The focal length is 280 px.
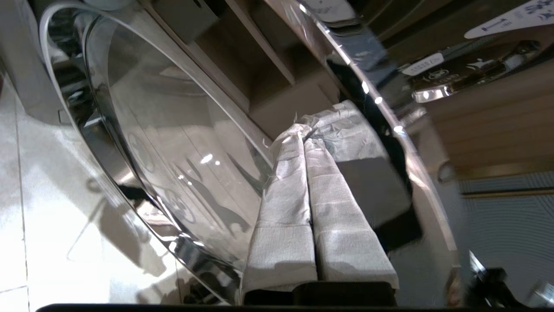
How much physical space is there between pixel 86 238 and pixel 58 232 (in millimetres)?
67

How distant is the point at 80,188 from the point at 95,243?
163mm

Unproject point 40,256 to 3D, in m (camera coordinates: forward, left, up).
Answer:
(0.713, 0.604, -0.247)

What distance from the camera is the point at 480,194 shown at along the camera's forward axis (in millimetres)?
893

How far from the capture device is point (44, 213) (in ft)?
2.420

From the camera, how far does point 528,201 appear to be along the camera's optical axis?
80.7 cm

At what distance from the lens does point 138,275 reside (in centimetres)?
81.9

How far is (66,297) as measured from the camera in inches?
28.23

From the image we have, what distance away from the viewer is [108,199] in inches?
32.52

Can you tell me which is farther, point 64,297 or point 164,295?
point 164,295

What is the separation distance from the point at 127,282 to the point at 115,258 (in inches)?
3.03

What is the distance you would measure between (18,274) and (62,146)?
339 millimetres

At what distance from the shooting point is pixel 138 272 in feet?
2.694

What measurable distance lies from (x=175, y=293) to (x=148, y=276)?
0.100 m

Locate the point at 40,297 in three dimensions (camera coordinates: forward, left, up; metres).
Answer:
(0.693, 0.587, -0.344)

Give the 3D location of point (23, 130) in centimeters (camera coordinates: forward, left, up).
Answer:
(75.3, 68.4, 8.0)

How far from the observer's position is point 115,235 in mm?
813

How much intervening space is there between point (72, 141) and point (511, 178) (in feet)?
4.296

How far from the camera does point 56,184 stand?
76.7 cm
